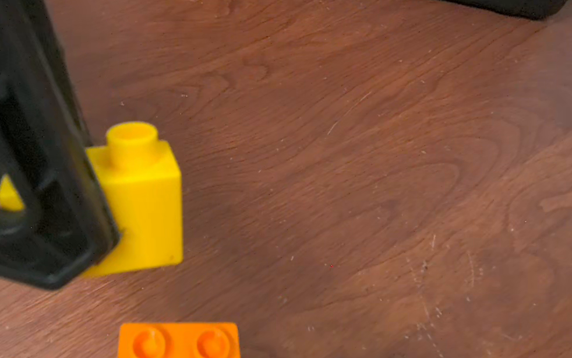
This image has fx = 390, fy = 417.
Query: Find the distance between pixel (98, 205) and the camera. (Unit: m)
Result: About 0.060 m
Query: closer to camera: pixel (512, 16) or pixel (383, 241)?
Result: Pixel (383, 241)
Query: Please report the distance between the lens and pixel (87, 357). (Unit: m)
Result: About 0.138 m
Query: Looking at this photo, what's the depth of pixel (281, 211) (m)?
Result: About 0.206 m
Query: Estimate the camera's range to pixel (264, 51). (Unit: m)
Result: About 0.302 m
